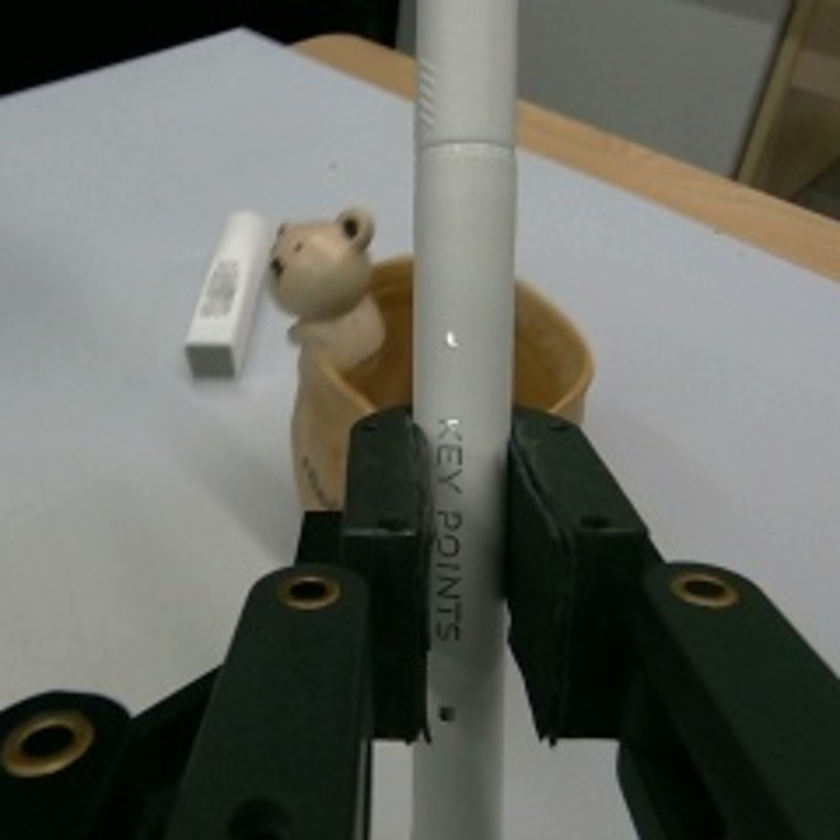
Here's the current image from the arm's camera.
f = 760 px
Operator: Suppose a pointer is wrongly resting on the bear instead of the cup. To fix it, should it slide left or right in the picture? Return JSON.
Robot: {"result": "right"}
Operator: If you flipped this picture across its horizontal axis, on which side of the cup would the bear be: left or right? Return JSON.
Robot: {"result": "left"}
